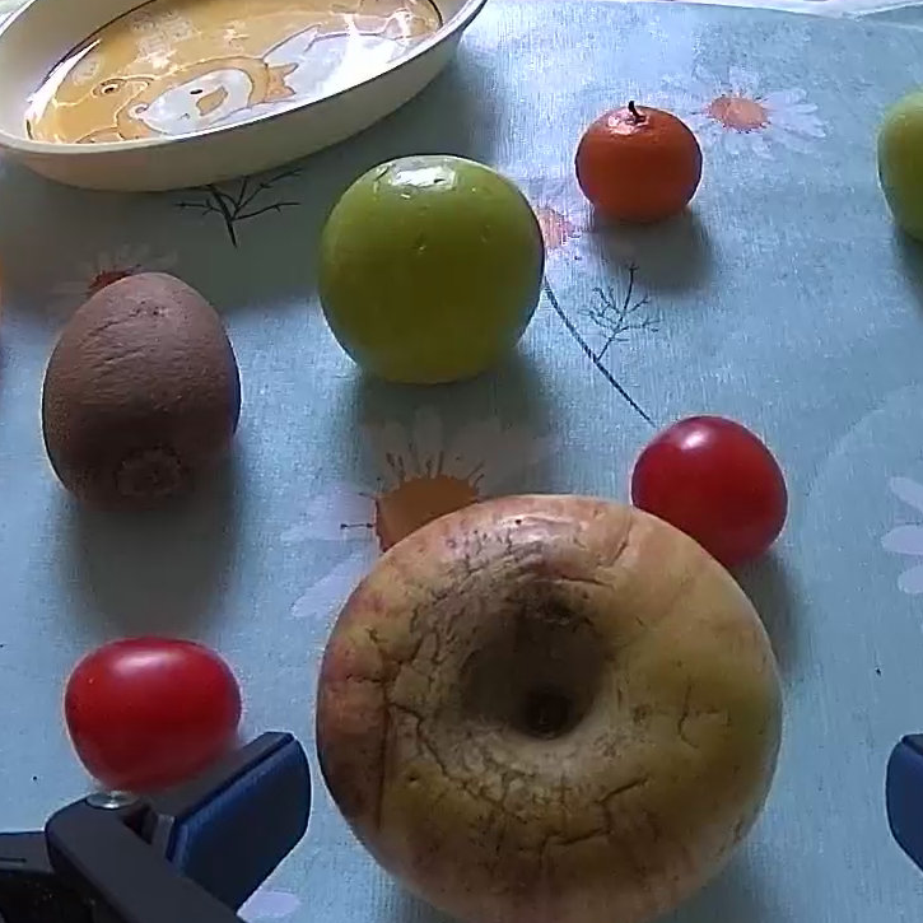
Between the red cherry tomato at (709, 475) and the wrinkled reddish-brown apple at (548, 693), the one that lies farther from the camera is the red cherry tomato.
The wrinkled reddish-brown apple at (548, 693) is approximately 6.7 cm in width.
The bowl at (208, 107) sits 29.1 cm from the camera.
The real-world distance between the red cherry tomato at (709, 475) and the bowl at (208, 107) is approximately 23.0 cm.
